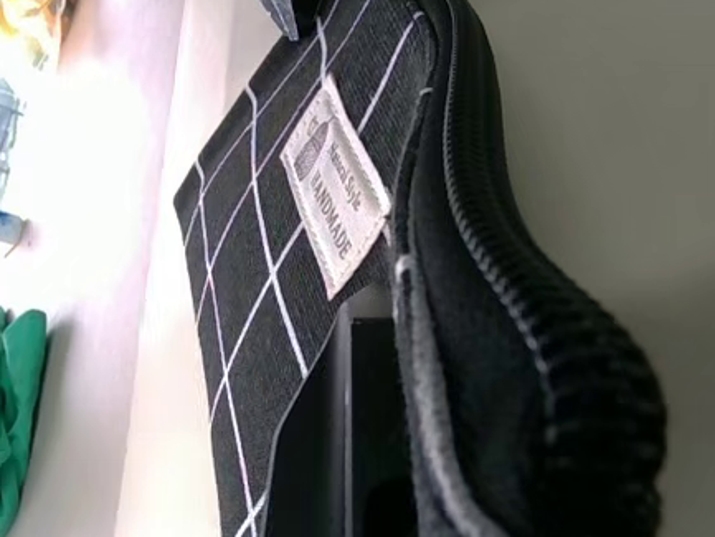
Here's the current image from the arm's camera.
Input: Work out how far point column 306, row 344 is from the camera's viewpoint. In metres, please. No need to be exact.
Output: 0.13 m
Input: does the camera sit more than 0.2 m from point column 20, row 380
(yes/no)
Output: yes
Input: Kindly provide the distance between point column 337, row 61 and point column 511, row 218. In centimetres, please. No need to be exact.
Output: 10 cm
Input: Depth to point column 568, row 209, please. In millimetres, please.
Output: 96 mm
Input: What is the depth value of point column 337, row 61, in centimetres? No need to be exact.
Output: 16 cm
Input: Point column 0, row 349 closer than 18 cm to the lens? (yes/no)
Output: no
